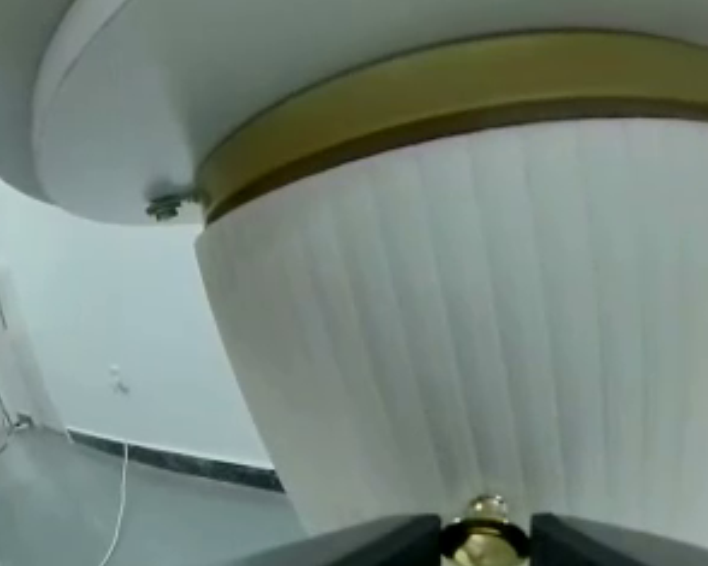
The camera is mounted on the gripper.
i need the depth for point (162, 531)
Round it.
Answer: It's 104 cm away.
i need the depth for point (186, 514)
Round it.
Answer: It's 111 cm away.
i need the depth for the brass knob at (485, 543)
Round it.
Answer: It's 9 cm away.
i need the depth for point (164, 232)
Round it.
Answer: It's 106 cm away.
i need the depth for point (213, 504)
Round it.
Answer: It's 114 cm away.
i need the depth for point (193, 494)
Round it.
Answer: It's 120 cm away.
